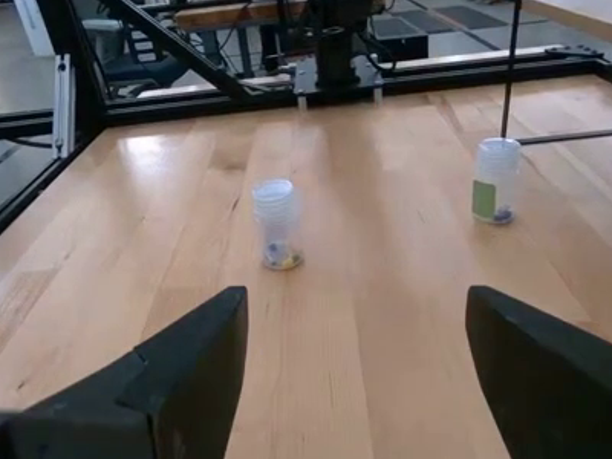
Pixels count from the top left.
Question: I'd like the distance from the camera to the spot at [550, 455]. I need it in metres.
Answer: Looks like 0.08 metres.

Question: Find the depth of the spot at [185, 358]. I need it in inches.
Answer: The depth is 3 inches.

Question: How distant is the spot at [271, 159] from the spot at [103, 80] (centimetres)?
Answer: Roughly 38 centimetres in a straight line.

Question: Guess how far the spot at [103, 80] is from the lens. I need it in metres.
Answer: Depth: 0.77 metres.

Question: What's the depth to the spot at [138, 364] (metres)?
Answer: The depth is 0.07 metres.

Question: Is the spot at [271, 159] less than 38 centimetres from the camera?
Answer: No

